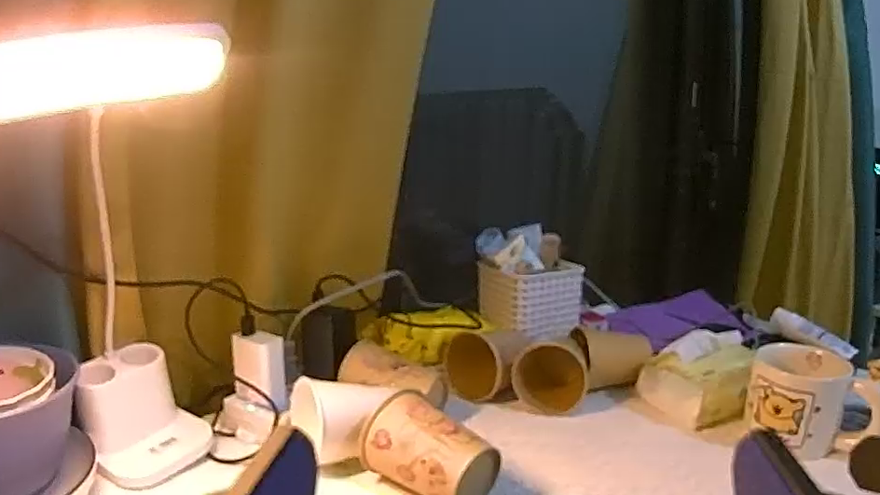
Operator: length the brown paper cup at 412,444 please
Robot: 97 mm
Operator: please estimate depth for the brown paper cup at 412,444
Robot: 378 mm
